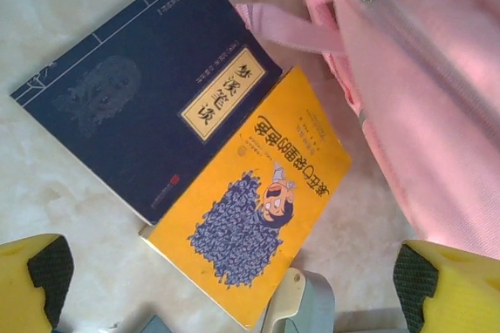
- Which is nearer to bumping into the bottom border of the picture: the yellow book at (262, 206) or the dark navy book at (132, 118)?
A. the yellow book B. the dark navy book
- A
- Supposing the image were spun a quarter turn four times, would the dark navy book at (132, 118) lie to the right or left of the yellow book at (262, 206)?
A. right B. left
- B
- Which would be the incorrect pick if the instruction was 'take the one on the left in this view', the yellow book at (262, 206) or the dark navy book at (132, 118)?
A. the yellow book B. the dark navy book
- A
